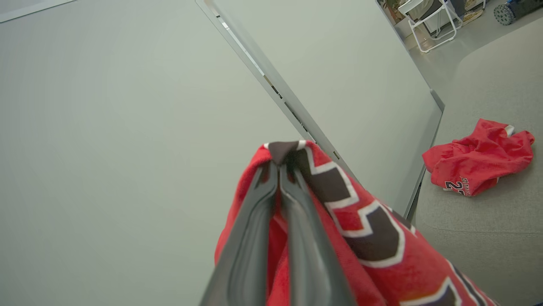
| depth to the spot at (192, 219) | 49.2 centimeters |
| depth of the spot at (251, 97) | 62.3 centimeters |
| spatial distance the spot at (383, 124) to the spot at (221, 11) | 77.7 centimeters |
| the spot at (221, 11) or the spot at (154, 222) nearer camera | the spot at (154, 222) |
| real distance the spot at (109, 290) to the spot at (192, 219) | 20.6 centimeters |
| range to the spot at (109, 290) | 39.1 centimeters |
